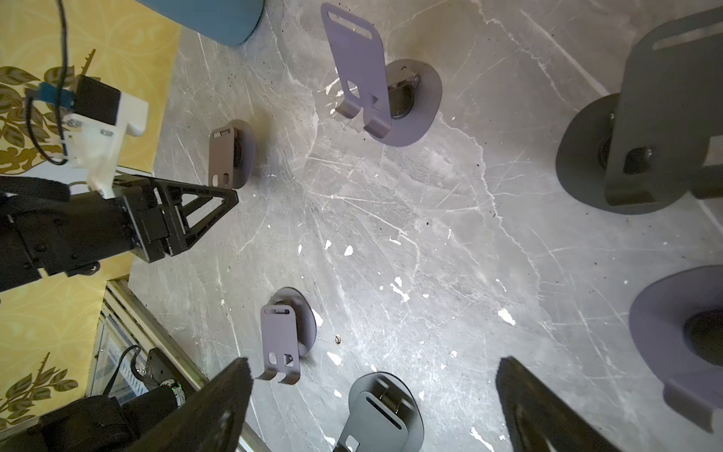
Q: displacement to the grey metal phone stand seen at <400, 88>, fingertip origin, gripper axes
I need it in cm. Answer in JSON. Use signs: + is left and down and forward.
A: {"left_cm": -2.8, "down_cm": -9.0, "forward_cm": 21.4}
